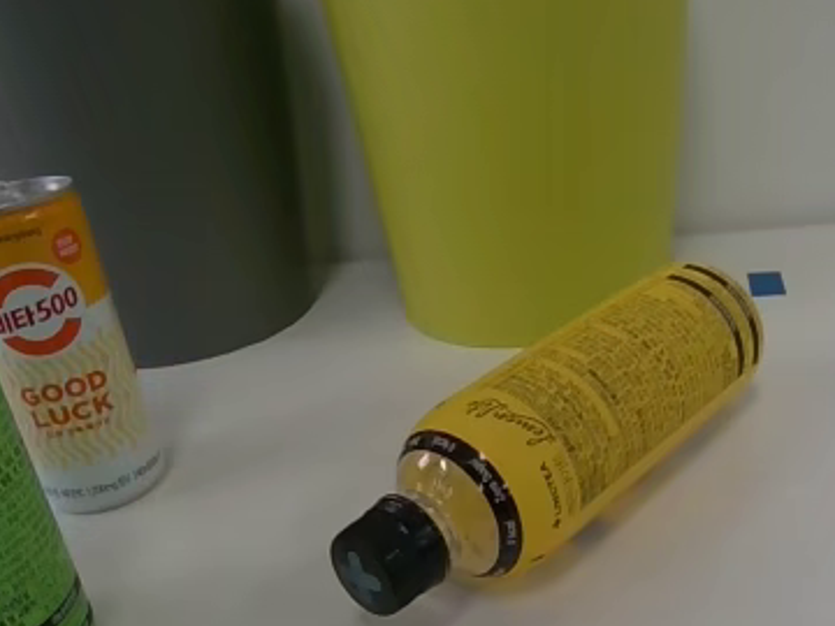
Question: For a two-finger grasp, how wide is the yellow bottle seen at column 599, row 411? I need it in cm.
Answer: I'd estimate 6.1 centimetres.

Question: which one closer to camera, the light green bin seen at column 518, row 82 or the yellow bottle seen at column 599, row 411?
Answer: Should be the yellow bottle.

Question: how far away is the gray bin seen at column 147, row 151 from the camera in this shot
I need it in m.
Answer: It's about 0.469 metres away.

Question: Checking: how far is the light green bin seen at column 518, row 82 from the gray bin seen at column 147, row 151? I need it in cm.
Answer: approx 19.7 centimetres

